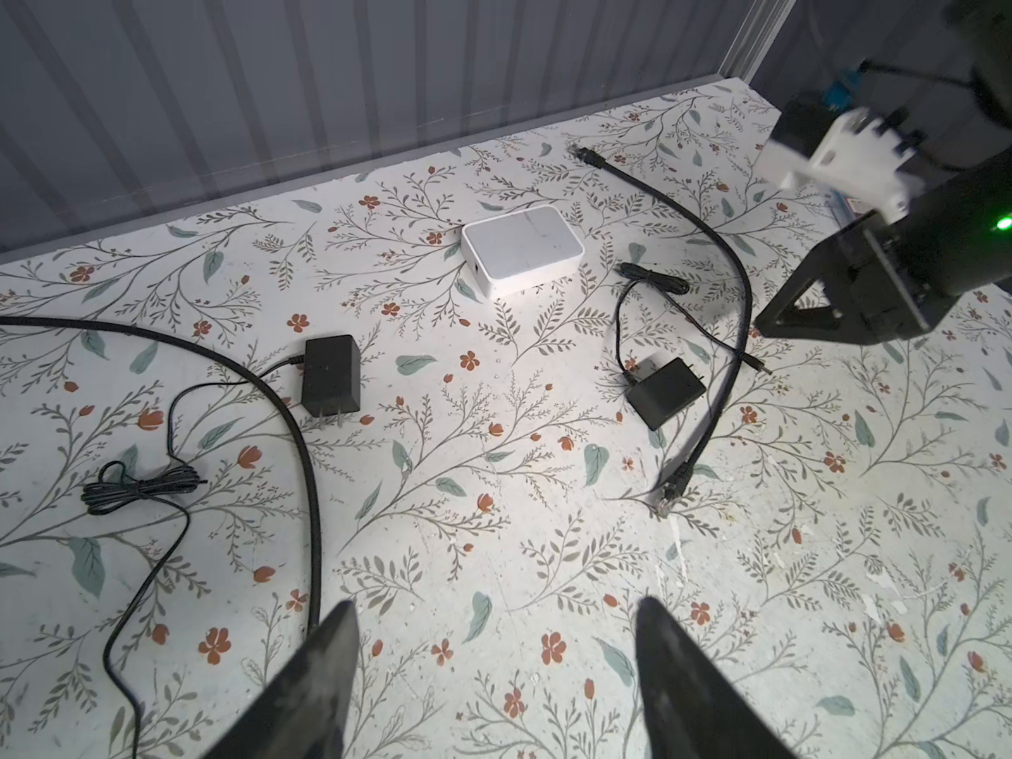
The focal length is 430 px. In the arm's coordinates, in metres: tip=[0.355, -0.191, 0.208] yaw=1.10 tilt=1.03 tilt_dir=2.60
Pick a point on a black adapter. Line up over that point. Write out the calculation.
Black adapter: pixel (333, 354)
Spot straight below the gripper: (459, 650)
Gap right in the picture ≈ -0.098 m
Gap up in the picture ≈ 0.173 m
Picture right, in the arm's axes = (cos(yaw), sin(yaw)) = (cos(1.10), sin(1.10)) = (0.454, 0.891)
Picture up, in the arm's axes = (-sin(yaw), cos(yaw)) = (-0.891, 0.454)
Move = gap right × picture right + gap up × picture up = -0.098 × (0.454, 0.891) + 0.173 × (-0.891, 0.454) = (-0.199, -0.009) m
New position = tip + move = (0.355, -0.191) + (-0.199, -0.009) = (0.156, -0.200) m
Distance to move = √((-0.199)² + (-0.009)²) = 0.199 m
Already lined up (within 0.02 m)? 0.199 ≥ 0.02, so no
